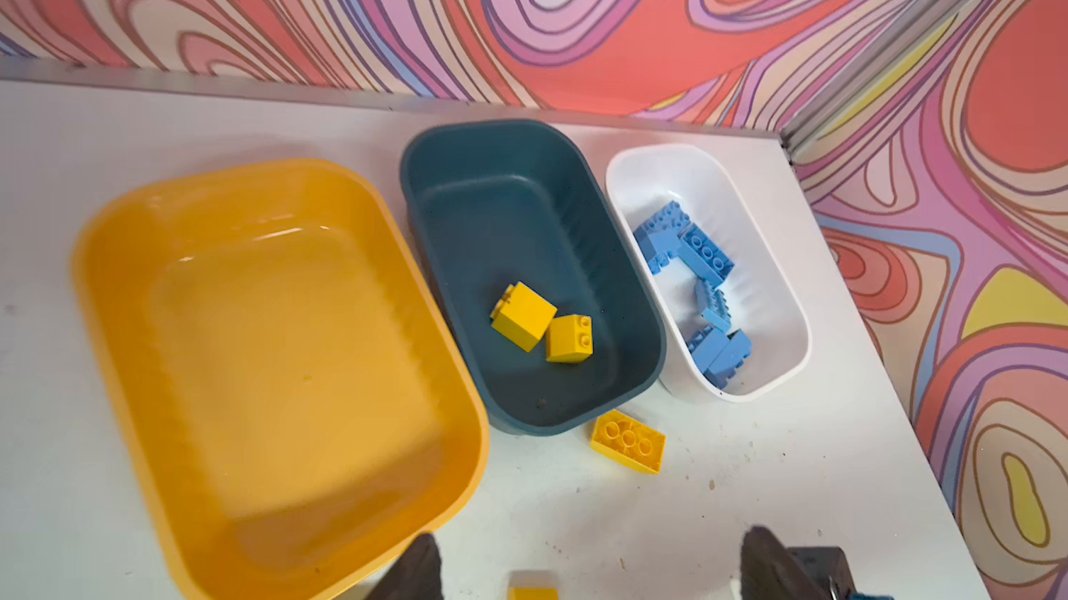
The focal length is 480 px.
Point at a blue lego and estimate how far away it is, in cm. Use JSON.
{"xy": [701, 253], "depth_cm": 50.7}
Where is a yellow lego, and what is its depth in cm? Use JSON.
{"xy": [521, 312], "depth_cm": 38.2}
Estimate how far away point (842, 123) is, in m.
0.695
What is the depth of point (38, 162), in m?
0.319
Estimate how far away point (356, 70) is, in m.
0.449
